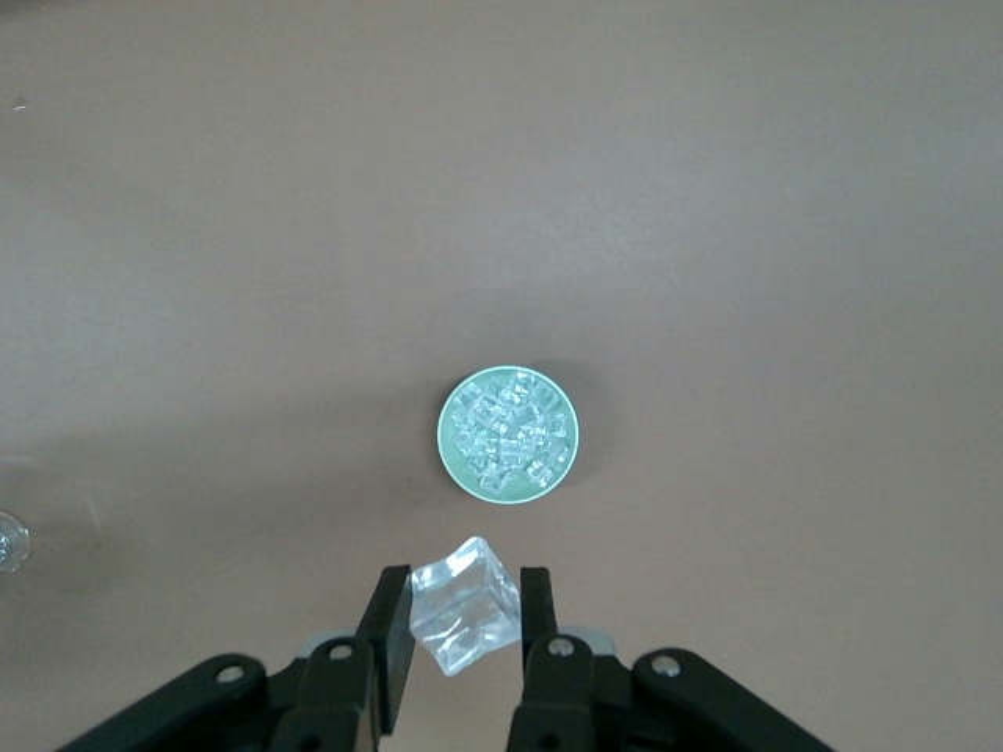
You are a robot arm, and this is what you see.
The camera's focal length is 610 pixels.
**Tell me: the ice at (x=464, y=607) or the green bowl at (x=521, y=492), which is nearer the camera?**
the ice

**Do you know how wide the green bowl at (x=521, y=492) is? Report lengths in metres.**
0.134m

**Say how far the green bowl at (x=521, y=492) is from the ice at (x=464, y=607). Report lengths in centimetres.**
43.7cm

